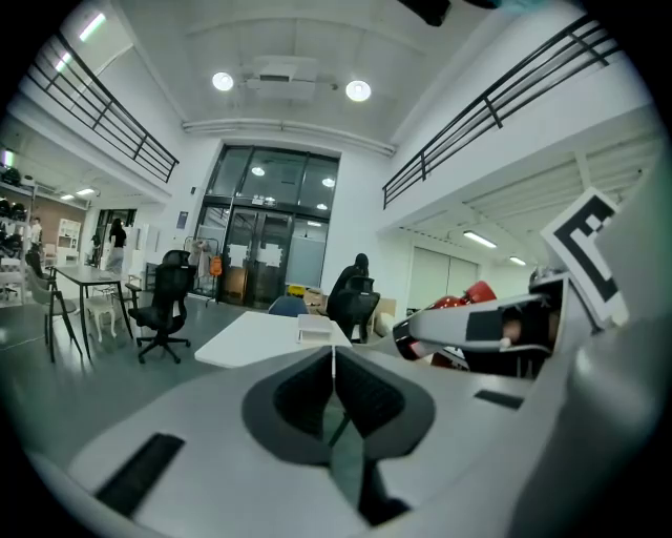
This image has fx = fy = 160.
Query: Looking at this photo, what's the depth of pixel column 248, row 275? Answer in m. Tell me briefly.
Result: Its depth is about 3.52 metres.
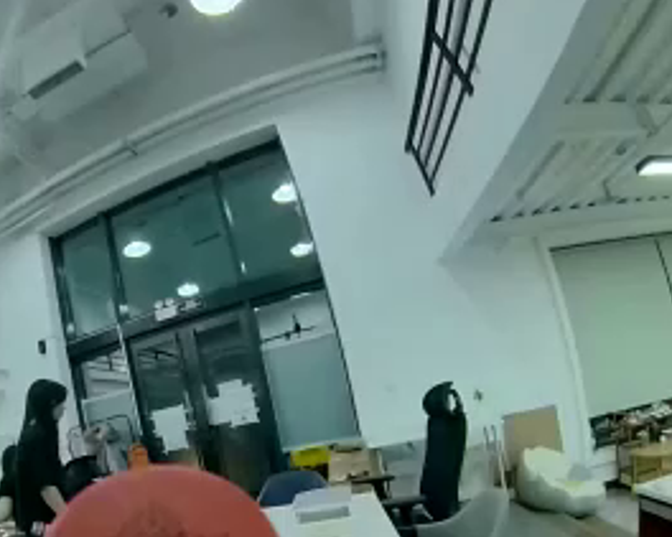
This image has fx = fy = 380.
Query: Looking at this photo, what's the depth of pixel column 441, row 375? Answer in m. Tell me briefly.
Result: Its depth is about 3.95 metres.
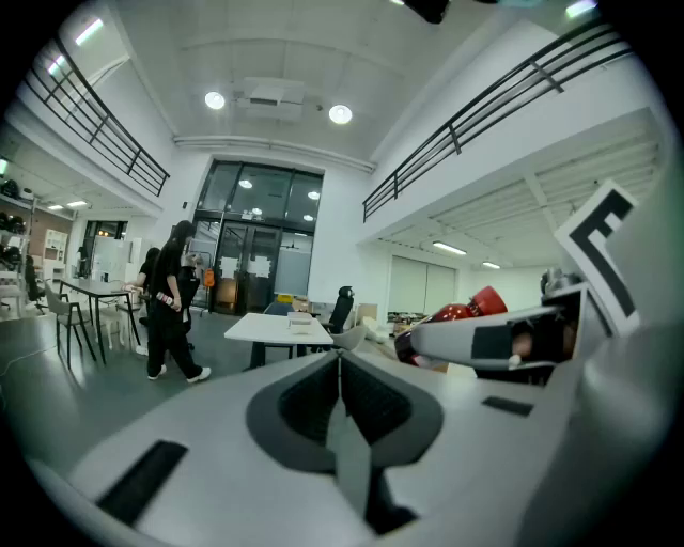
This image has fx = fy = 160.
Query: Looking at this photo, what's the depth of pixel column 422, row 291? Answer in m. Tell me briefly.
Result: Its depth is about 5.21 metres.
